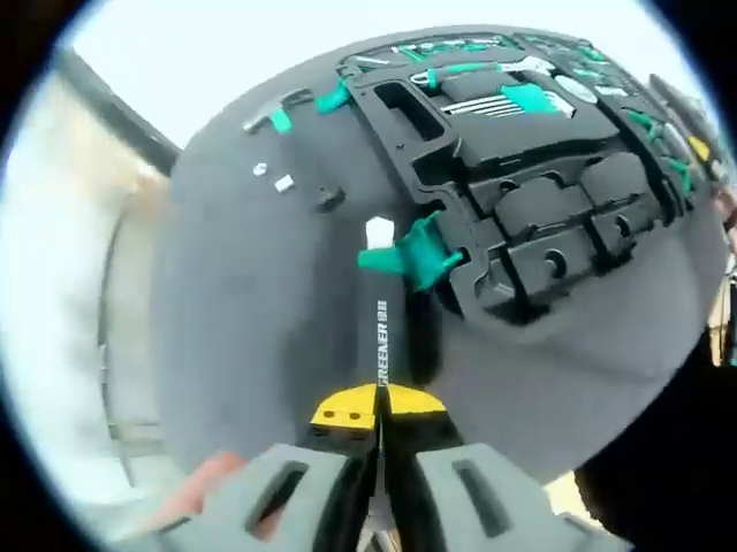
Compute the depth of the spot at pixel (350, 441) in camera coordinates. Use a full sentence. Relative to the camera, the spot at pixel (350, 441) sits at a depth of 0.067 meters.
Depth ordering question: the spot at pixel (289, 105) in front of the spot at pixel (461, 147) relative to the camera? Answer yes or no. No.
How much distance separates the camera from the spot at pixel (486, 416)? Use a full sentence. The distance between the lens and the spot at pixel (486, 416) is 0.124 meters.
